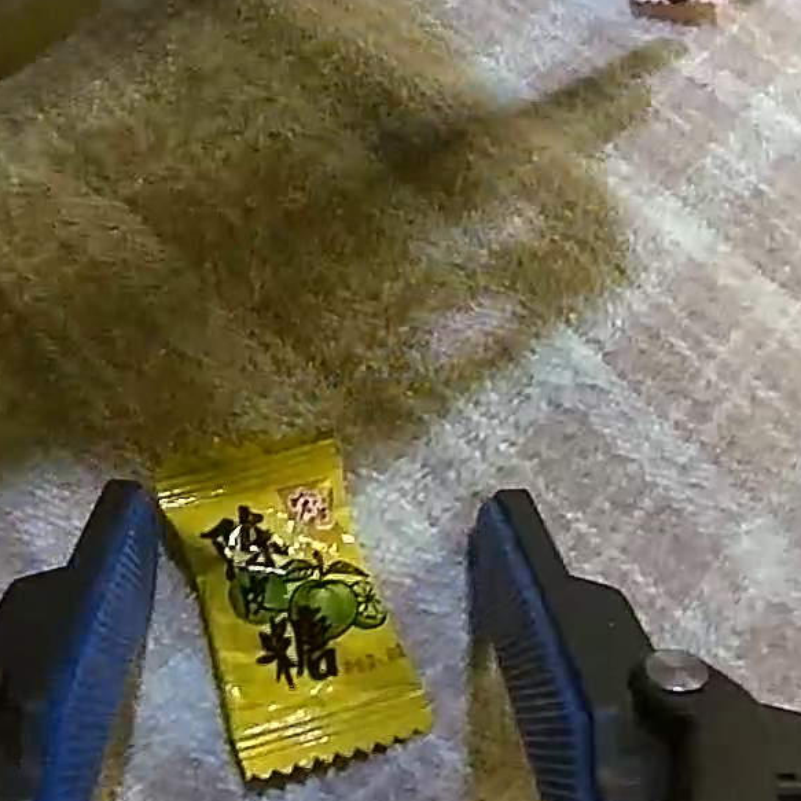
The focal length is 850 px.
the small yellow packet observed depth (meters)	0.108
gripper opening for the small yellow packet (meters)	0.024
